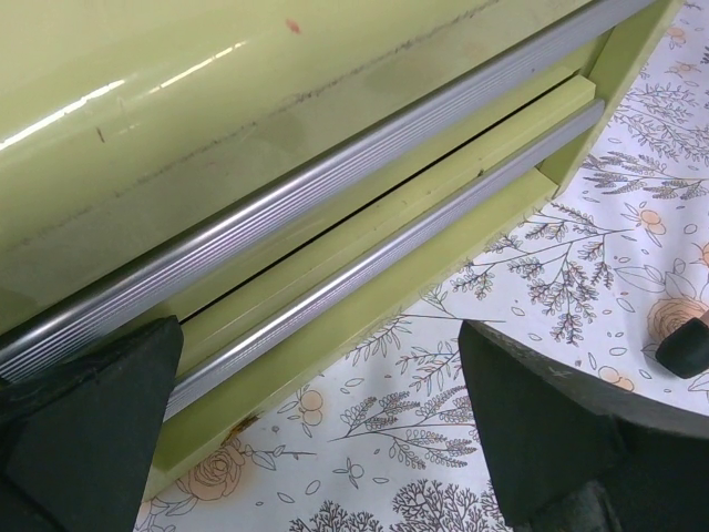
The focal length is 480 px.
What's the z-distance of pixel (541, 495) from the camera?
Answer: ~96 mm
What's the z-distance of pixel (268, 379) from the camera?
Answer: ~201 mm
What's the z-distance of pixel (534, 436) from the camera?
Answer: ~99 mm
